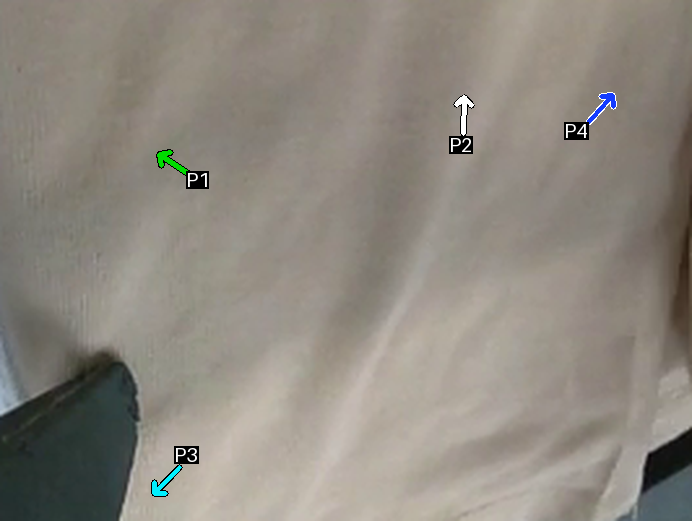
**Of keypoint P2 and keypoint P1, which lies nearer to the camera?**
keypoint P1

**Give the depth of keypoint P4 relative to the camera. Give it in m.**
~0.190m

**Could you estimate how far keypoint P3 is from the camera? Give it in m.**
~0.185m

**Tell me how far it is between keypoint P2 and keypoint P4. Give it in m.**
~0.036m

